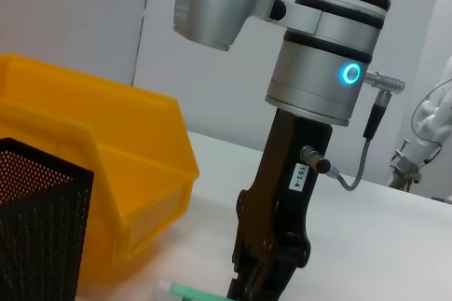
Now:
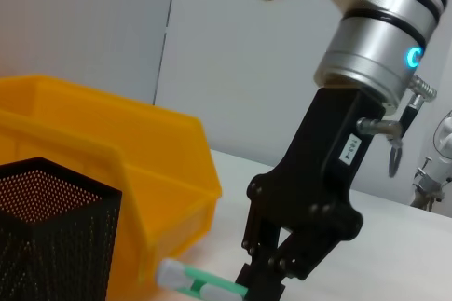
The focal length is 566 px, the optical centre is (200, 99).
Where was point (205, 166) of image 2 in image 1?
[182, 147]
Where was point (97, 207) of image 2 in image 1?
[68, 188]
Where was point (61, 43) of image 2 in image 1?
[34, 21]
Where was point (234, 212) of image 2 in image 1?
[212, 193]
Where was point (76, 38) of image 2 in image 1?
[51, 17]
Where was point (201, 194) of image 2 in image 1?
[178, 175]
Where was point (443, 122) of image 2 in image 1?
[421, 105]
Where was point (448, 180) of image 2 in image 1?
[426, 162]
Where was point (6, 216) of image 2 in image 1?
out of view
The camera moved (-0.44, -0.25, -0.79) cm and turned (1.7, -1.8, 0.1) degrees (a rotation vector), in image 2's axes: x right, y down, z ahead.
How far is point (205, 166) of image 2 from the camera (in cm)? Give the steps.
Same point in image 1: (182, 147)
Lens distortion: small
With the camera's turn undone = (182, 147) rotated by (-1.7, 1.8, -0.1) degrees = (200, 164)
Parallax in x = 200 − 205 = -5 px, too small to triangulate
Depth by eye ≈ 50.8 cm
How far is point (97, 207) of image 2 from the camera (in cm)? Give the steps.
Same point in image 1: (68, 188)
Lens distortion: small
With the camera's turn undone = (68, 188) rotated by (-1.7, 1.8, -0.1) degrees = (86, 205)
Parallax in x = 86 − 97 = -11 px
Pixels from centre = 86 − 200 = -114 px
Depth = (focal length × move right − pixels from centre × move ahead) / parallax = (566 × (-0.44) − (-114) × (-0.79)) / (-11) = (-249.04 − 90.06) / (-11) = -339.1 / (-11) = 30.8 cm
